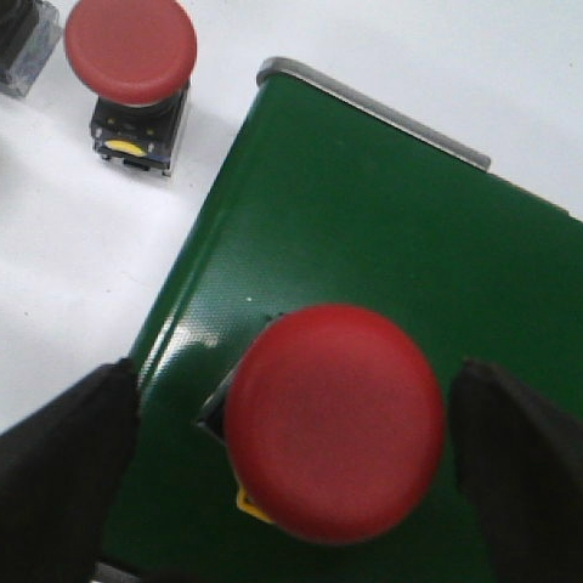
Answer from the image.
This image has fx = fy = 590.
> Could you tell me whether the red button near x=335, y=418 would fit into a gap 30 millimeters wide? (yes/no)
No
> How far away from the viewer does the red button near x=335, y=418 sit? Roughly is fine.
The depth is 4 inches.
